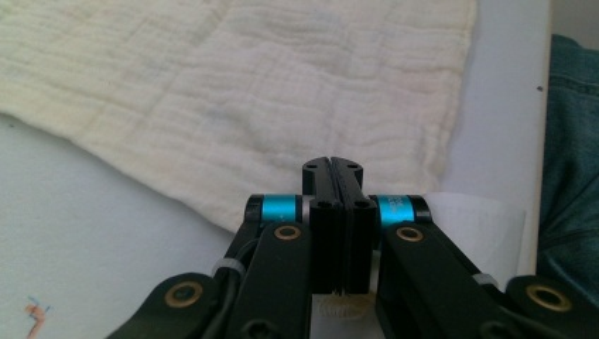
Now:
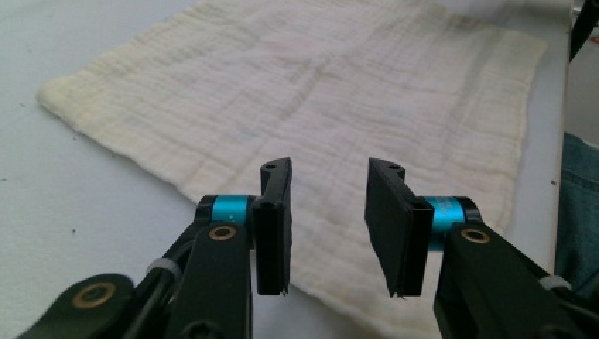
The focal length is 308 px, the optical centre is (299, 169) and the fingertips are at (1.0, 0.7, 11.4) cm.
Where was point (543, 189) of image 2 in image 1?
[525, 98]
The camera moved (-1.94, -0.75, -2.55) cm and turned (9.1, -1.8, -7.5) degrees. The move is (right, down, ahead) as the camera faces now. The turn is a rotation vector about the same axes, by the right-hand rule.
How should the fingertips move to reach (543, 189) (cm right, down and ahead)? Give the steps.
Same point in image 1: (525, 98)
Lens distortion: small, but there's too little parallax to triangulate reliably
Estimated depth: about 17.1 cm
Right of the camera: about 13.7 cm
Down from the camera: about 1.1 cm
Offset = (right, down, depth) - fingertips = (13.7, 1.1, 17.1) - (1.0, 0.7, 11.4) = (12.7, 0.4, 5.7) cm
Would closing now pinch that exact spot? no
